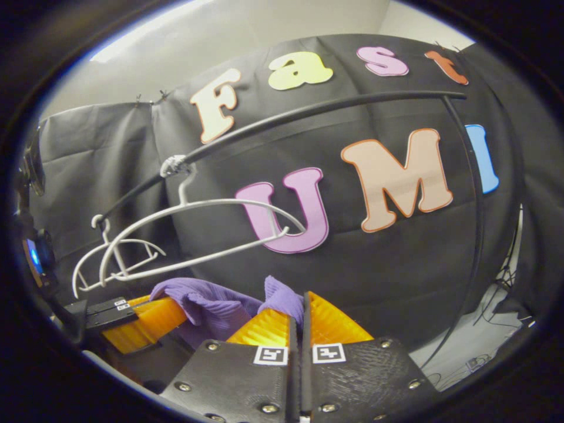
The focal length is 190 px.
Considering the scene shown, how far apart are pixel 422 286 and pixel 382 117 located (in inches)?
26.73

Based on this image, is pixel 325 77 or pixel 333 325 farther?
pixel 325 77

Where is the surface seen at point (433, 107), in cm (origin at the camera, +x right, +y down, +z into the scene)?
(50.7, -41.6, 38.4)

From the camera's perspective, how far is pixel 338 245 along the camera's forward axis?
1.840 feet

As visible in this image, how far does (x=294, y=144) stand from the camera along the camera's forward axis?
54.8cm

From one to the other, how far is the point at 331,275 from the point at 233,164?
1.790 feet

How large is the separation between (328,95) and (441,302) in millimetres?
999

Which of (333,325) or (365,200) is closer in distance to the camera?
(333,325)

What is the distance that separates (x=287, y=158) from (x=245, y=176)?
0.159 m

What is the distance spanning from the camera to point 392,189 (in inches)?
18.79

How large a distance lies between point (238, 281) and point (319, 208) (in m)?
0.450

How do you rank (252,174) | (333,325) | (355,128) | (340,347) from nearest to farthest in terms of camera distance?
(340,347) < (333,325) < (355,128) < (252,174)

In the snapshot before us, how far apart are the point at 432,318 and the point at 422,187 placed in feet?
2.152

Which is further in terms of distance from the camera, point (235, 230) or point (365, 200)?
point (235, 230)

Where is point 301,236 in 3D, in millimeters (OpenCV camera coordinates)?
(62, 90, 590)

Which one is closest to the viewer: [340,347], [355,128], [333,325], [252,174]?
[340,347]

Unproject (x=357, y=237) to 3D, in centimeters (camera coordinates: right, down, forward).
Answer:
(23.1, 8.9, 54.0)

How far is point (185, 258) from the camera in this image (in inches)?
25.72

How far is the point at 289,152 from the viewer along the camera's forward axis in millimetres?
558

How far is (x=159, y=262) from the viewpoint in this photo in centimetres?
60.2

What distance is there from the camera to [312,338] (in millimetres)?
75

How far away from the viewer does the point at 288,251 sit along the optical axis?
61.3cm

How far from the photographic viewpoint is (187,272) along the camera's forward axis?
65.0 cm
